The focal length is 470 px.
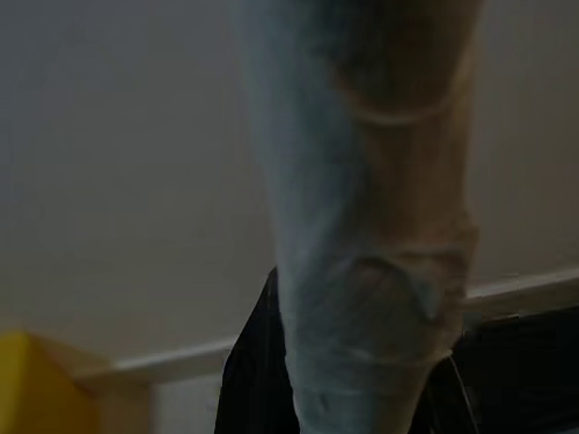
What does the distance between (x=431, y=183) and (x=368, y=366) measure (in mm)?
25

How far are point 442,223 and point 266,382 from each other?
3.3 cm

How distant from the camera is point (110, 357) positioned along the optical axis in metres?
0.815

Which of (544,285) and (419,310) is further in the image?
(544,285)

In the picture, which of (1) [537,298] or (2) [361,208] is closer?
(2) [361,208]

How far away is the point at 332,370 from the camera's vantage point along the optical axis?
0.061 m

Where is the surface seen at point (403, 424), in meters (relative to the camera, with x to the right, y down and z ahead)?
(0.015, 0.028, 0.063)

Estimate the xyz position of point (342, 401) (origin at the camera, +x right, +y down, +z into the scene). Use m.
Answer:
(0.007, 0.024, 0.061)

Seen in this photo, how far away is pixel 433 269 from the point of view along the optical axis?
5.5 centimetres

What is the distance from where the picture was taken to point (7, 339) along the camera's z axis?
0.758 m

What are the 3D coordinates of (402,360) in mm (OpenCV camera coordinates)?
(14, 18, 60)

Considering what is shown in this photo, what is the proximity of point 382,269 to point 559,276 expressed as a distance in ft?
2.643

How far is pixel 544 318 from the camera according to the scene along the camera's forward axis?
77.4 cm

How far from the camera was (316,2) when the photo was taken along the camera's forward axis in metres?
0.044

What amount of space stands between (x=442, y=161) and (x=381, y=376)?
0.029m

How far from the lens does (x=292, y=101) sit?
0.162 feet

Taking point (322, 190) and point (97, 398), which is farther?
point (97, 398)

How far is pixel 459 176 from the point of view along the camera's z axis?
0.178ft

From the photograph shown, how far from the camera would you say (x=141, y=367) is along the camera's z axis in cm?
82.7
